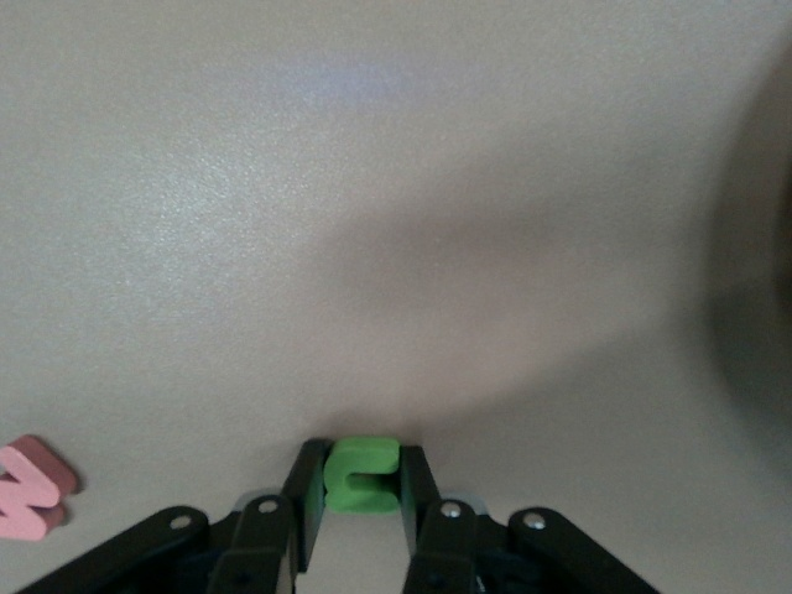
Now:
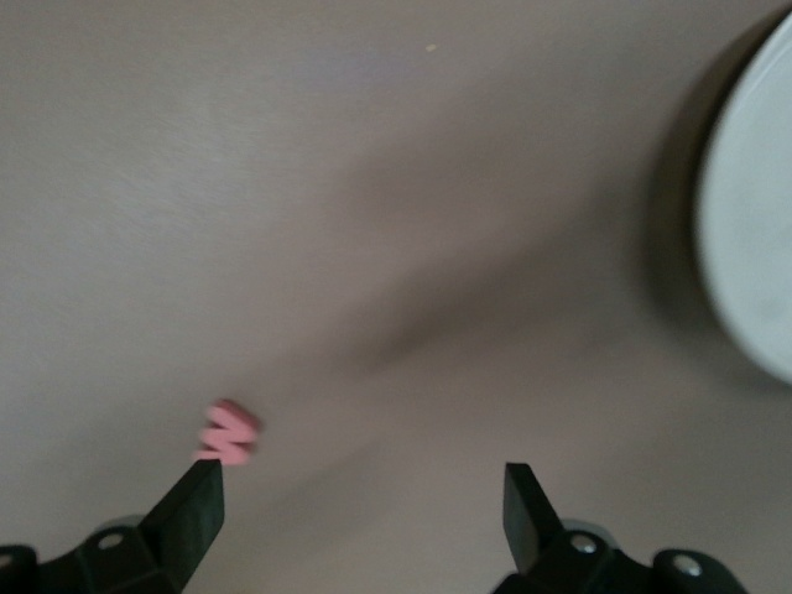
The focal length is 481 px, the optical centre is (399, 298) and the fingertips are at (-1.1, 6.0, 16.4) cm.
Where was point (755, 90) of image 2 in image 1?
out of view
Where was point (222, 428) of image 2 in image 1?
[18, 482]
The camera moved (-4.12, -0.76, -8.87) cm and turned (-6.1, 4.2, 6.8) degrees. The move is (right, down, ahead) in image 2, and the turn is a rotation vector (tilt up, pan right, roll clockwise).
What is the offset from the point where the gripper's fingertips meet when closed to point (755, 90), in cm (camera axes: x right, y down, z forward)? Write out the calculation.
In image 1: out of view, so can't triangulate
Depth ≈ 20.1 cm
Right of the camera ≈ 15.1 cm
Down from the camera ≈ -8.8 cm
Offset = (right, down, depth) - fingertips = (15.1, -8.8, 20.1) - (-1.1, 6.0, 16.4) = (16.2, -14.8, 3.7) cm
Between the fingers? no
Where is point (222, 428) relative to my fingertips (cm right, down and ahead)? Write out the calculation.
In image 1: (18, 482)
Lens distortion: small
With the camera's turn undone = (18, 482) rotated by (6.1, -4.2, -6.8) degrees = (-3, 481)
Shift in x = -3 - 222 = -225 px
Pixels from centre = -3 - 399 = -402 px
Depth = (focal length × move right - pixels from centre × move ahead) / shift = (481 × (-4.12) - (-402) × (-8.87)) / (-225) = (-1981.72 - 3565.74) / (-225) = -5547.46 / (-225) = 24.7 cm
Right of the camera = (x - centre x) × depth / focal length = (222 - 399) × 24.7 / 481 = -9.1 cm
Down from the camera = (y - centre y) × depth / focal length = (428 - 298) × 24.7 / 481 = 6.7 cm
Offset = (right, down, depth) - fingertips = (-9.1, 6.7, 24.7) - (-1.1, 6.0, 16.4) = (-8.0, 0.7, 8.3) cm
Between the fingers? no
